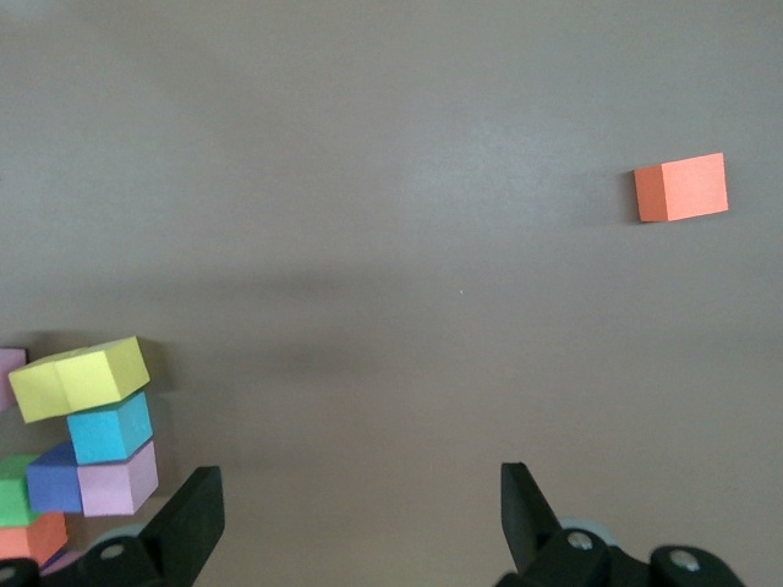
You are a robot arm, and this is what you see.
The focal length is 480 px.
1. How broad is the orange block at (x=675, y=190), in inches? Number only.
2.2
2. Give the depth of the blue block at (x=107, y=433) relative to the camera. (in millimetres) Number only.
528
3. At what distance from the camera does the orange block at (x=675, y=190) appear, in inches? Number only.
18.7
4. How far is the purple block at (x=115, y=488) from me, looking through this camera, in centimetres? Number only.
54.1
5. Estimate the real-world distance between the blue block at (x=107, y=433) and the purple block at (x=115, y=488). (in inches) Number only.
2.7
